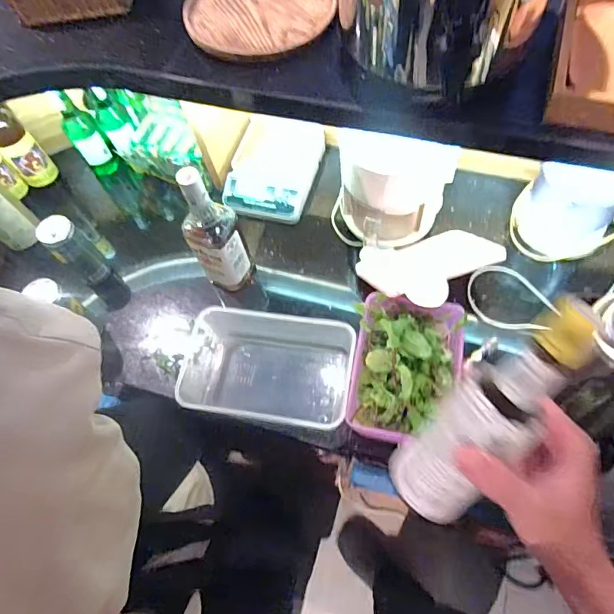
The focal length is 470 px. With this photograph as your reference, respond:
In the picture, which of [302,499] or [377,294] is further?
[302,499]

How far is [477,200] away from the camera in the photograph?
888mm

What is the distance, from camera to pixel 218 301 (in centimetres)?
85.6

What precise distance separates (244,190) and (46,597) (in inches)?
28.83

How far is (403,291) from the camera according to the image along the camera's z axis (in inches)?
27.67

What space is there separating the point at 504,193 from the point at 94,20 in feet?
2.514

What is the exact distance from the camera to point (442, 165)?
0.779 meters

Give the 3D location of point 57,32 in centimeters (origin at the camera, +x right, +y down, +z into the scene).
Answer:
(-37.8, -41.8, 71.0)

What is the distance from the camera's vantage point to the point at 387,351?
0.666 metres

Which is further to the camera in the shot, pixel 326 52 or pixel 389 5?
pixel 326 52

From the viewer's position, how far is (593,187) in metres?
0.725

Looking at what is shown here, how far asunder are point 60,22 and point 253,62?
0.319 meters

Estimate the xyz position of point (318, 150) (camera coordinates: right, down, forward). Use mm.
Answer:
(24, -316, 936)

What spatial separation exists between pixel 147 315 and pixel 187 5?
1.626 ft

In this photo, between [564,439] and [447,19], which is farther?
[447,19]

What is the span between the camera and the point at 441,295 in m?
0.682

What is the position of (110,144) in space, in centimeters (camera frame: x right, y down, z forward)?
(-40.3, -33.4, 96.1)

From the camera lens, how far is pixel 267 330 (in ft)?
2.652

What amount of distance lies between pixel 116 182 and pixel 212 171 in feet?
1.024

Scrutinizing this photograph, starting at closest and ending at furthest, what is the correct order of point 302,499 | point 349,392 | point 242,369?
point 349,392, point 242,369, point 302,499

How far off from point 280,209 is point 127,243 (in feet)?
1.700

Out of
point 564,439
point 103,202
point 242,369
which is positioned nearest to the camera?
point 564,439

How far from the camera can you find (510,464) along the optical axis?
293mm
